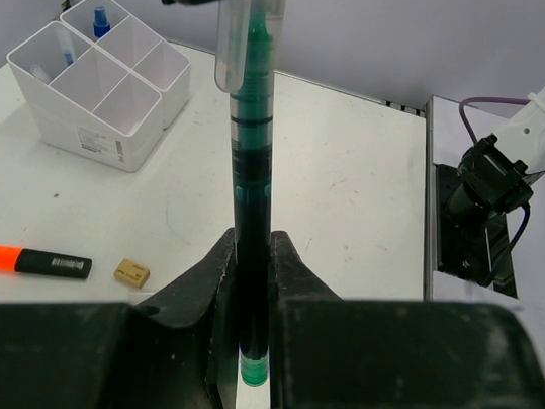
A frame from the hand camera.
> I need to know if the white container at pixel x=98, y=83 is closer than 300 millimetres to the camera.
no
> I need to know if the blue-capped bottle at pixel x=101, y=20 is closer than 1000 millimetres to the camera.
yes
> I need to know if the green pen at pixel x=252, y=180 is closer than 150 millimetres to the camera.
yes
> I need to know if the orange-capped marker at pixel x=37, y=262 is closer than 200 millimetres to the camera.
no
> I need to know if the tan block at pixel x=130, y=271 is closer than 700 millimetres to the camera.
yes
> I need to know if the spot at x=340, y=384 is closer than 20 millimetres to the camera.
no
